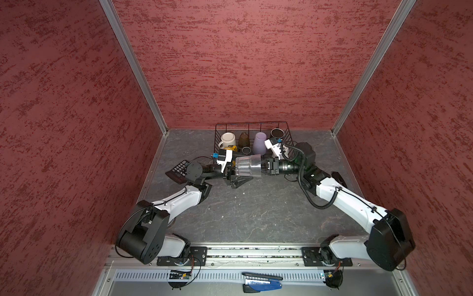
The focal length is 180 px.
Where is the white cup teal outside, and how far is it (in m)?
(246, 150), 0.956 m
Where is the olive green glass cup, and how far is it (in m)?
(244, 139), 1.054 m
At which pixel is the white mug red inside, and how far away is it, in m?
(228, 139), 1.046 m
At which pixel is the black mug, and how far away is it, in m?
(278, 133), 1.064 m
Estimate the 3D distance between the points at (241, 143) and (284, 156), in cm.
42.7
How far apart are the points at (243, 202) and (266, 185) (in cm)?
15.9
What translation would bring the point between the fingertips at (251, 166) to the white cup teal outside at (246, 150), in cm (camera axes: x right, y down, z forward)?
-1.2, -5.6, 29.9
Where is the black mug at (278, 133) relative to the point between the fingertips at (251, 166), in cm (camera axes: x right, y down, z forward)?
18.3, -15.6, 40.8
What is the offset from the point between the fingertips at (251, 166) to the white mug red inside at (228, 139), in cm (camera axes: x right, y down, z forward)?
-11.9, -11.7, 39.0
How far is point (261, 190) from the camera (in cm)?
95.7
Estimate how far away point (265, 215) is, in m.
0.869
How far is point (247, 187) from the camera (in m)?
0.965
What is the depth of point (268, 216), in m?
0.868
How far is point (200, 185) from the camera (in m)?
0.657
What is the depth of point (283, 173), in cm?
67.1
